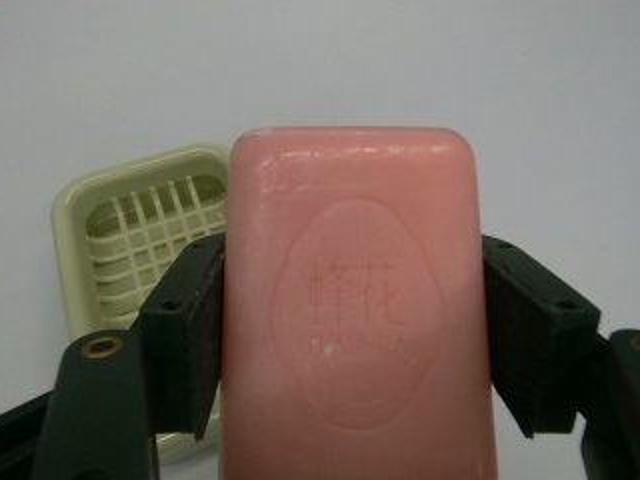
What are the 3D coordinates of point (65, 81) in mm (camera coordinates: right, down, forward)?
(-156, -97, 257)

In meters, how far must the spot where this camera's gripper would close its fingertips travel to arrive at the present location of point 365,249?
0.039

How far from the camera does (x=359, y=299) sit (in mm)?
74

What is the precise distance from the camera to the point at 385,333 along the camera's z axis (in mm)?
74

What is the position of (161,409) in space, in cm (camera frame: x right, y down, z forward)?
(-2.5, 2.7, 6.8)

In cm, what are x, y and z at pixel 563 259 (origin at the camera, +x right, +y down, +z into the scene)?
(12.3, 1.0, 22.5)

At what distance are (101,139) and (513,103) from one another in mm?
249

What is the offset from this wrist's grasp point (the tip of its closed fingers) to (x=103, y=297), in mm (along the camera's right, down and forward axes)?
(-94, 16, 62)

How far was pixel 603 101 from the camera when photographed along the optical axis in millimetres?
286

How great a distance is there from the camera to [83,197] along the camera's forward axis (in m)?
0.184

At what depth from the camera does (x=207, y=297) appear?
0.072 m

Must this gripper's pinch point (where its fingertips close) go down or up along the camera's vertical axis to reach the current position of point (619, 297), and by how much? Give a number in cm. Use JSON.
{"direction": "down", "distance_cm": 2.0}

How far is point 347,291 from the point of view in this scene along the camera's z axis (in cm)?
7.5

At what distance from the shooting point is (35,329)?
184 millimetres

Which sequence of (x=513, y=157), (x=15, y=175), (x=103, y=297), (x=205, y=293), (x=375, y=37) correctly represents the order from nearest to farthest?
(x=205, y=293)
(x=103, y=297)
(x=15, y=175)
(x=513, y=157)
(x=375, y=37)

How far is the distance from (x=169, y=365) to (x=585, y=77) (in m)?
0.331

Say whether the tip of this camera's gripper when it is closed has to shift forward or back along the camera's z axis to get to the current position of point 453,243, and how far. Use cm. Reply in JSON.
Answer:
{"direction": "back", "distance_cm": 3.5}

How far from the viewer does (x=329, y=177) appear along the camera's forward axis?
0.257 ft

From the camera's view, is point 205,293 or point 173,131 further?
point 173,131

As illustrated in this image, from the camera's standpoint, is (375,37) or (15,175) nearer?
(15,175)

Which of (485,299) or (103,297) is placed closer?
(485,299)

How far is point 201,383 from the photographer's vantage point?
0.070 m

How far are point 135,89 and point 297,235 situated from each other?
0.755 ft

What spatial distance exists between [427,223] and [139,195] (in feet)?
0.525

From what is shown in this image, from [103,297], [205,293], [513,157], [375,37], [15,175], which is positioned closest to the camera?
[205,293]

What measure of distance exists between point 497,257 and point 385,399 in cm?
3.6
